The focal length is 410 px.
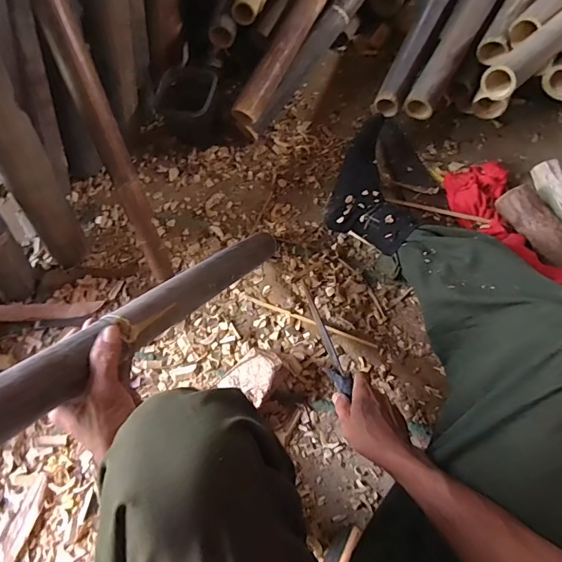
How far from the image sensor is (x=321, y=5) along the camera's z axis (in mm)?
826

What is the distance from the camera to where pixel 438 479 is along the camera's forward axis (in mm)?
461

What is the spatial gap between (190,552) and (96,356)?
222 mm

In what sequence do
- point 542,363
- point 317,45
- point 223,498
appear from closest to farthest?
1. point 223,498
2. point 542,363
3. point 317,45

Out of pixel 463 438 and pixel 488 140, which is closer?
pixel 463 438

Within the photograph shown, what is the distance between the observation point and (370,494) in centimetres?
64.5

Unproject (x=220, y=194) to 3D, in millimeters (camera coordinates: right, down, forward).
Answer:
(-129, -182, 836)

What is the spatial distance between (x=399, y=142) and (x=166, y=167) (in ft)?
1.626

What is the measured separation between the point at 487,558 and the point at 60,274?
0.769 metres

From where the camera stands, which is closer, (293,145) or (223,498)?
(223,498)

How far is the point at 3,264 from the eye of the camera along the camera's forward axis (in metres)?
0.660

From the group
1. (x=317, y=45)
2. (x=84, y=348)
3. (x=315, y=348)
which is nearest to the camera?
(x=84, y=348)

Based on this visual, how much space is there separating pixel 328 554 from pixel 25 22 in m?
0.922

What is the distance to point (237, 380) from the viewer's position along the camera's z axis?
2.152 ft

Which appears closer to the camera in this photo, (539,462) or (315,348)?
(539,462)

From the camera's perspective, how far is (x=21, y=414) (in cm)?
34.1

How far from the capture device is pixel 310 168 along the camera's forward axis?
84.5cm

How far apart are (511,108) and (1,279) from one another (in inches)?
41.30

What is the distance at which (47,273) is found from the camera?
77.3cm

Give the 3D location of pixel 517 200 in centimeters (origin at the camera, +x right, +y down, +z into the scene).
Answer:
(41.5, -14.4, 73.5)

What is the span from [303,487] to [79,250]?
22.37 inches

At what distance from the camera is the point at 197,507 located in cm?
23.1

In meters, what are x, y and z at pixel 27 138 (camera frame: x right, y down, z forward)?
(-0.360, -0.203, 0.554)
